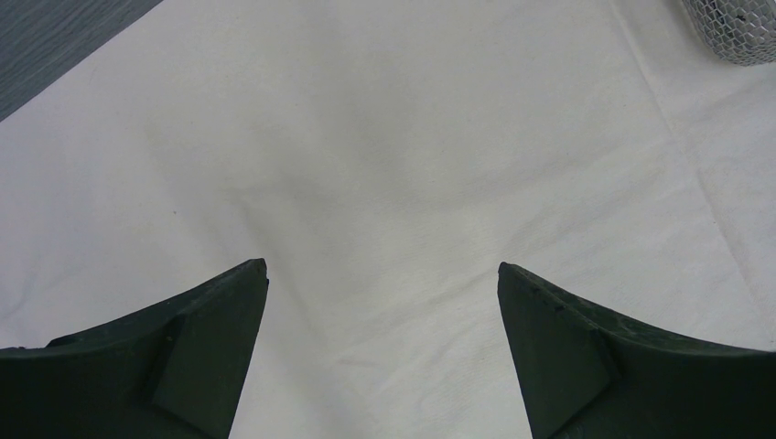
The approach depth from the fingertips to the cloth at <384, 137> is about fifteen centimetres.
